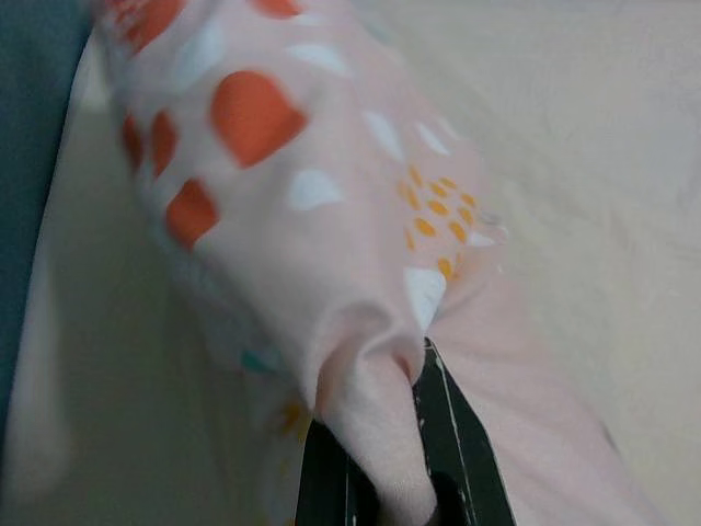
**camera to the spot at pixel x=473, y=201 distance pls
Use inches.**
7.3

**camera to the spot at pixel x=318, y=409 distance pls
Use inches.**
2.7

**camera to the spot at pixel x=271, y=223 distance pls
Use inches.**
3.2

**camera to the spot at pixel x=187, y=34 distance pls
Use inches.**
5.2

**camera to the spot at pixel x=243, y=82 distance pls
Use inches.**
4.4

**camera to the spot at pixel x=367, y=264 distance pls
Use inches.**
2.9

